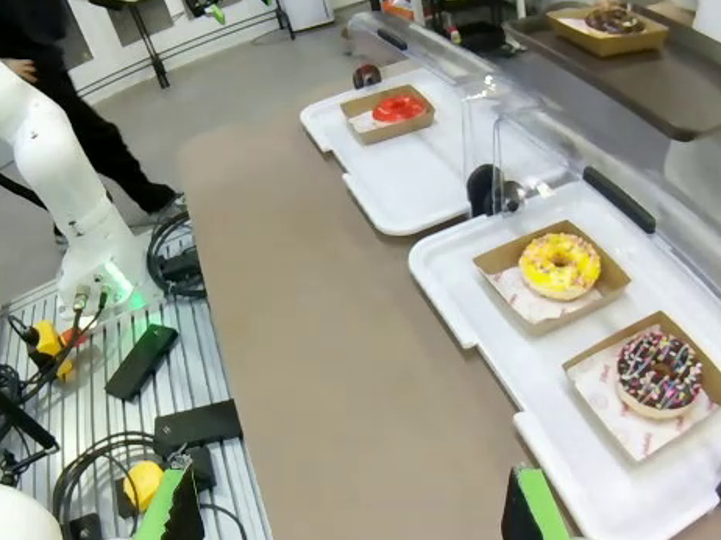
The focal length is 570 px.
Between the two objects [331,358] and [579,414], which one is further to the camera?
[331,358]

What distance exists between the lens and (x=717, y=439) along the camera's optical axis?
1.515ft

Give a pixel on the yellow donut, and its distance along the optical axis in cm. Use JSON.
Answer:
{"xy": [559, 264], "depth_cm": 64.4}

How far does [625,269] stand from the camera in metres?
0.65

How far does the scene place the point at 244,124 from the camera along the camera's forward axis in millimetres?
1129

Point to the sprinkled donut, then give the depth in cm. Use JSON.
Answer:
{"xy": [660, 369], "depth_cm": 50.1}

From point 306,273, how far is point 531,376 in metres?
0.33

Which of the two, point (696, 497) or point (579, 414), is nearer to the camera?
point (696, 497)

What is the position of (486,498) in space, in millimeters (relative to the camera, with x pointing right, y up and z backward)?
(120, -211, -489)

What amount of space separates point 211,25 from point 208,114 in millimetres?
1205

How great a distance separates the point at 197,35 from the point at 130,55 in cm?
53.5

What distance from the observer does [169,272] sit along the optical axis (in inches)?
40.33

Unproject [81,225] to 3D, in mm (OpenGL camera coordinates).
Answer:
(-489, 87, -915)

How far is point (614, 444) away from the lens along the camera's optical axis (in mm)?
490

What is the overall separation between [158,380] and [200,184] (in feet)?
1.18

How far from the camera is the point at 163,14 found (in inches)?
149.11

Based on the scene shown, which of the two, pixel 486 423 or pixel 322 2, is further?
pixel 322 2

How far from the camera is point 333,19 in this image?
13.433ft

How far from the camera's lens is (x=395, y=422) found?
56.8 cm
